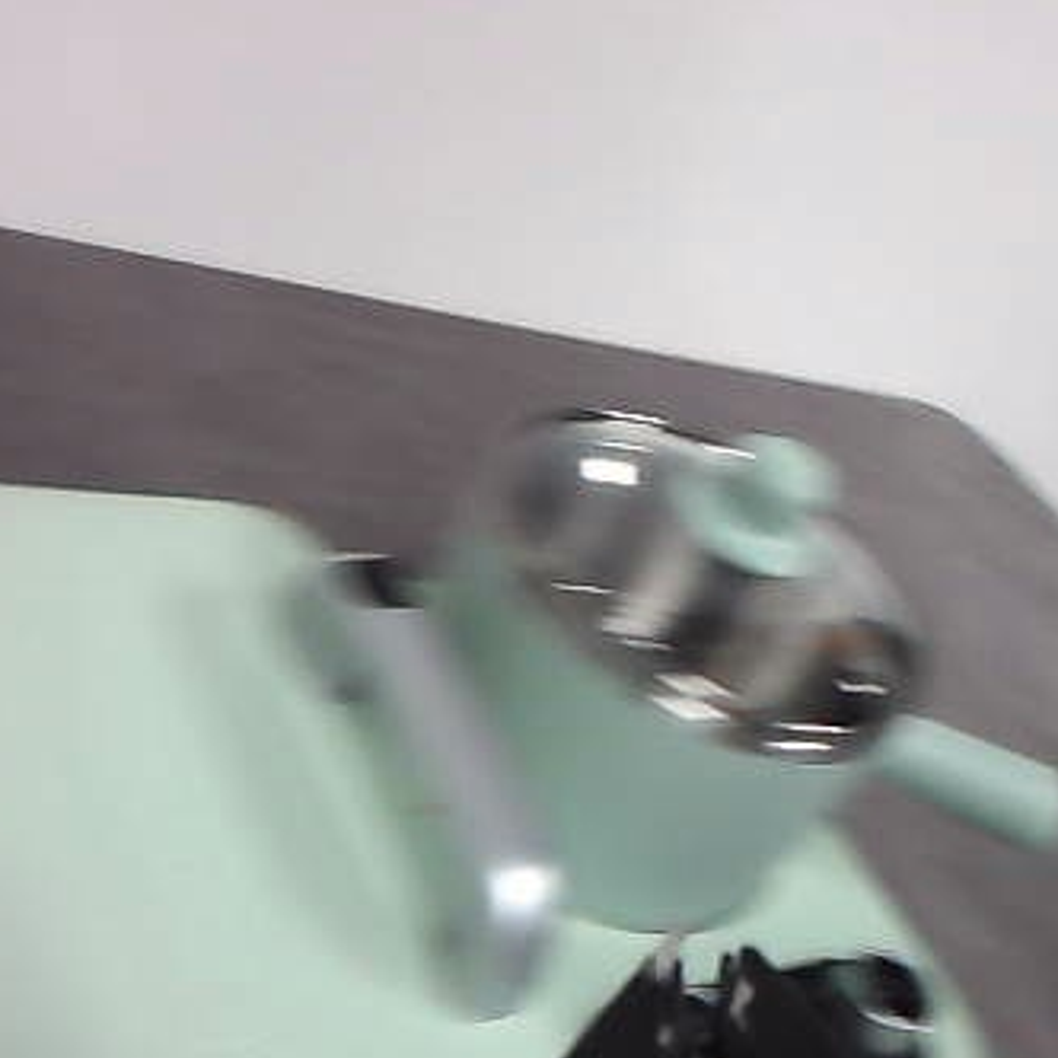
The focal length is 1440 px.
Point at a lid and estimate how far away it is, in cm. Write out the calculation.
Location: (689, 556)
Opposite edges: (536, 423), (901, 707)
Span in pixels = √((901 - 536)² + (707 - 423)²) = 462 px
True span ≈ 15.1 cm
Distance = focal length · true span / span in pixels = 1440 · 15.1 / 462 = 47.1 cm
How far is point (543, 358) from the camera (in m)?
0.87
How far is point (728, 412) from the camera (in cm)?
95.2
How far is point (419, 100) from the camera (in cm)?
75.0
